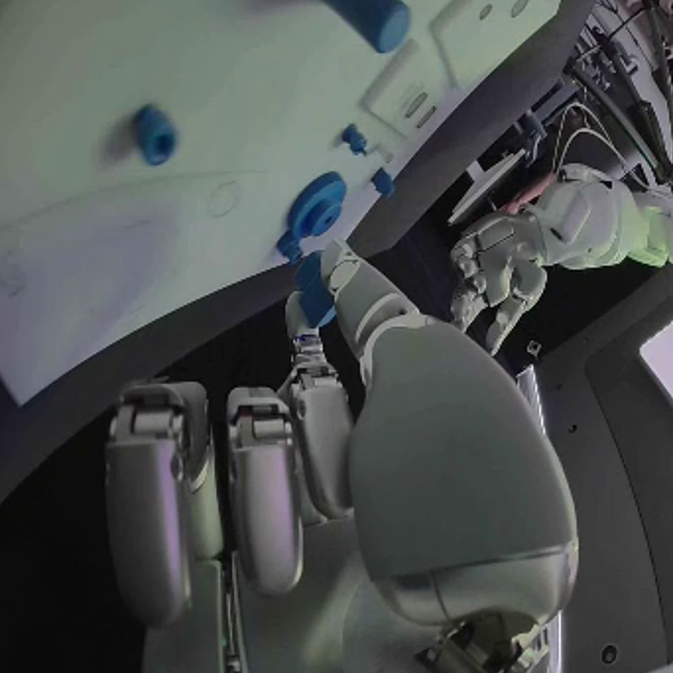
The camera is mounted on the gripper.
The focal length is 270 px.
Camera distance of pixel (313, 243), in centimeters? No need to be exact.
Roughly 31 centimeters.

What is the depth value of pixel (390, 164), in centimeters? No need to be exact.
Estimated at 28 centimeters.

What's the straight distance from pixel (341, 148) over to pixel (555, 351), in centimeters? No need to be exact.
Straight line: 295 centimeters.

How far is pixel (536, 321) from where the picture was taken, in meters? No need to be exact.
Close to 2.18 meters.

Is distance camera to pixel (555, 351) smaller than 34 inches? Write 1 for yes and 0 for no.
0

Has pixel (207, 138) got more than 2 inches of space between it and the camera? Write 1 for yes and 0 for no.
1

